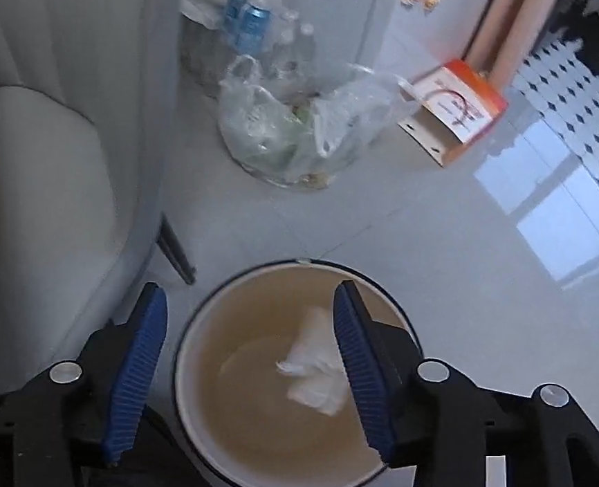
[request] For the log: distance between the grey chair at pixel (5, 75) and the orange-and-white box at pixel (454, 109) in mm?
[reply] 972
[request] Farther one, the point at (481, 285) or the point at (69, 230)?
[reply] point at (481, 285)
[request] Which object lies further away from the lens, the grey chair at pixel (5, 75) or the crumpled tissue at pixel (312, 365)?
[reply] crumpled tissue
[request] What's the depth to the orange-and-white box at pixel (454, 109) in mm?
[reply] 991
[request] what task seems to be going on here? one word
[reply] cleaning
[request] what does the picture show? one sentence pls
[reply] A gripper is held over a round bin with crumpled white tissue in it, on a shiny tiled floor with a grey chair, a clear plastic bag, bottles and an orange and white box around it.
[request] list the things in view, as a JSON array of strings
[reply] ["grey chair", "round bin", "crumpled white tissue", "clear plastic bag", "plastic bottles", "orange and white box", "tiled floor", "black and white patterned mat", "gripper fingers"]
